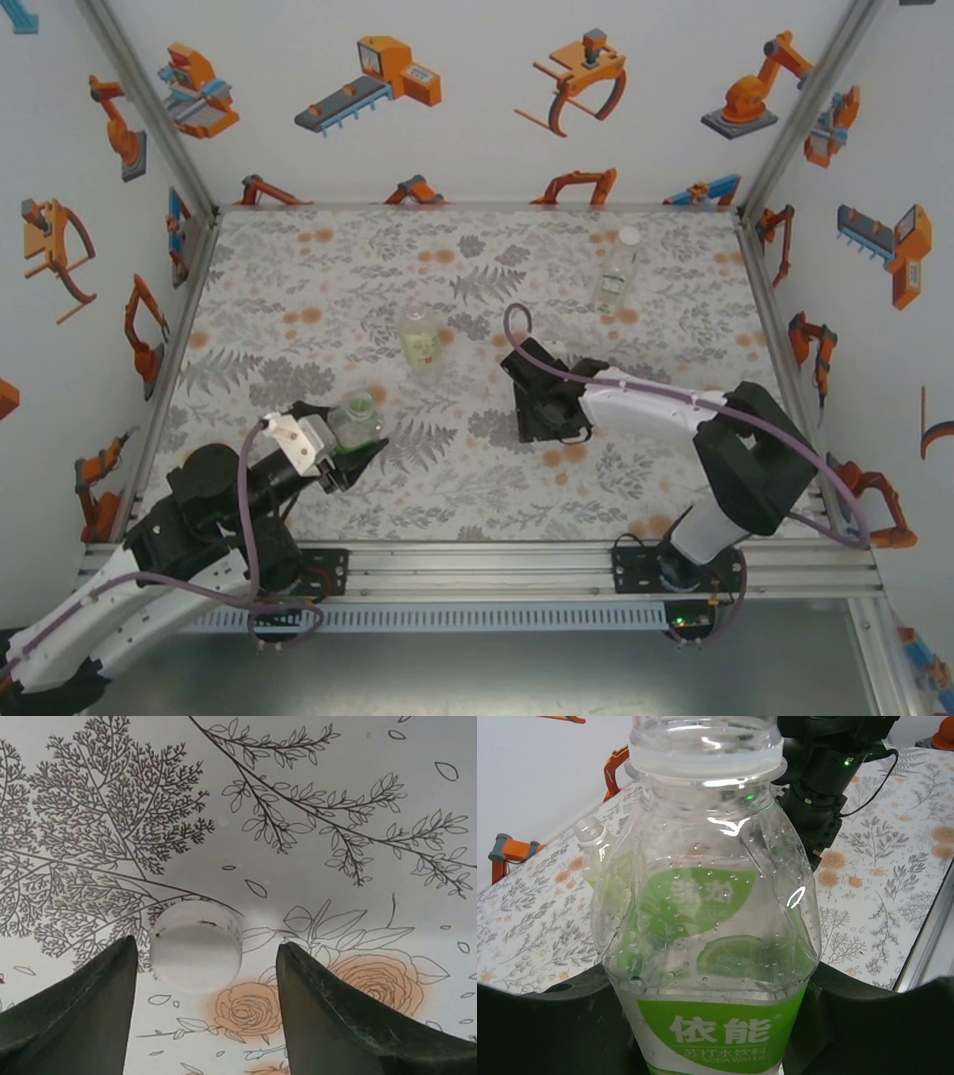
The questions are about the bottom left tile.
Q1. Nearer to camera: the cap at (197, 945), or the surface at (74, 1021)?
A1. Closer: the surface at (74, 1021)

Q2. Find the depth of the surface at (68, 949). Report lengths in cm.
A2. 16.2cm.

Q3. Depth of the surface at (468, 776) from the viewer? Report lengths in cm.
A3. It's about 13.4cm away.

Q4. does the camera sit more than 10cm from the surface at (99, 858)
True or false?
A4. True

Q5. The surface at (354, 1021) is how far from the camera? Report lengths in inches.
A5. 3.3in.

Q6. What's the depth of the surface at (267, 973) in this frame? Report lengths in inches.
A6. Approximately 6.6in.

